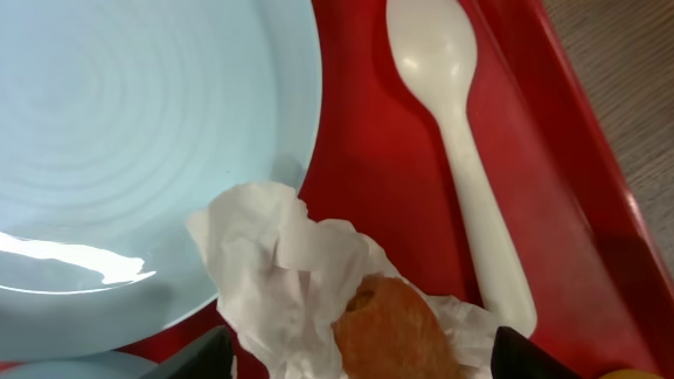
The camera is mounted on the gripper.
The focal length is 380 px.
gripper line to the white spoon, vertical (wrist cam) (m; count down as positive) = -0.069
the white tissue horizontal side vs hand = left
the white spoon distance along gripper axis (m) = 0.089
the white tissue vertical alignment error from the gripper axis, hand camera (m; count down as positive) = -0.009
